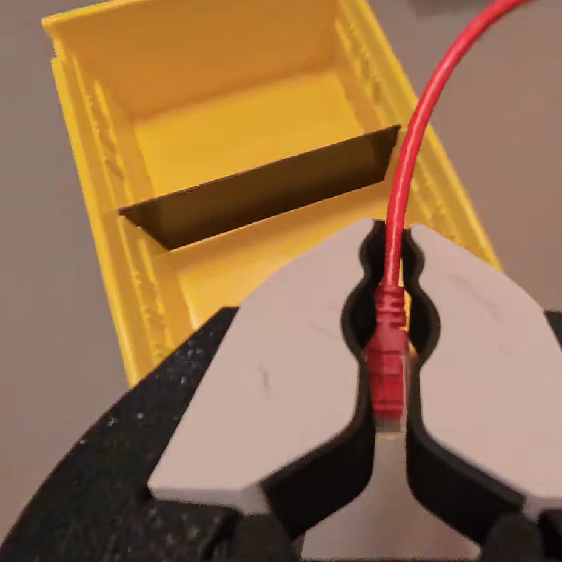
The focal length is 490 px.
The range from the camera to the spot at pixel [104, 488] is 71 mm.
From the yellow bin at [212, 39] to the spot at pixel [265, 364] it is 379 mm.
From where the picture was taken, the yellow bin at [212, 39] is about 401 mm away.
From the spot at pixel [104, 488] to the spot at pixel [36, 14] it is 552 mm.
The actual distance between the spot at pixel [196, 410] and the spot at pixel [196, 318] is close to 319 mm.
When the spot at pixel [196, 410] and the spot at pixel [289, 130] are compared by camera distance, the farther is the spot at pixel [289, 130].
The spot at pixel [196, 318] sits 395 mm from the camera.
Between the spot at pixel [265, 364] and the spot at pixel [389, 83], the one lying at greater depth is the spot at pixel [389, 83].
